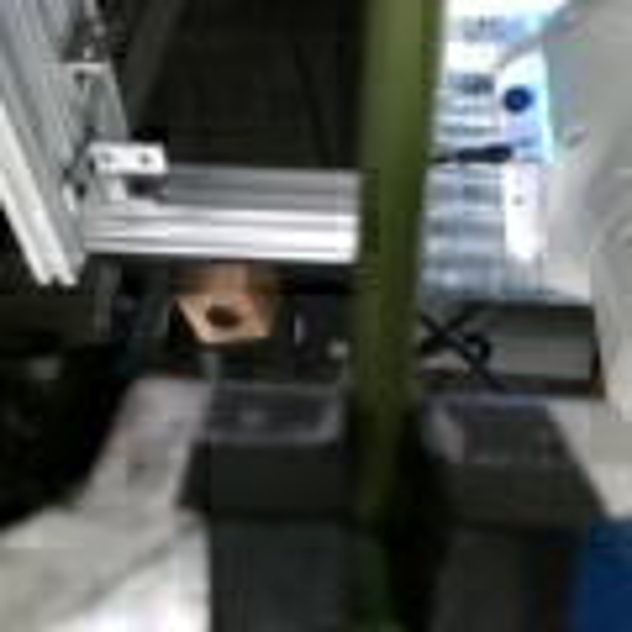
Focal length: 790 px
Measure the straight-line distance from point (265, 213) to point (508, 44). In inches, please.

8.9

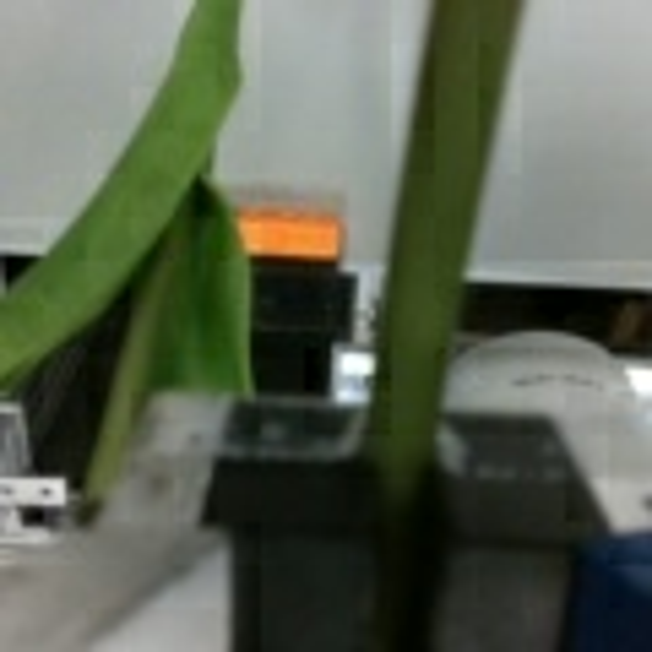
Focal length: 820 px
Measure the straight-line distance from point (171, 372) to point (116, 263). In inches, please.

0.8

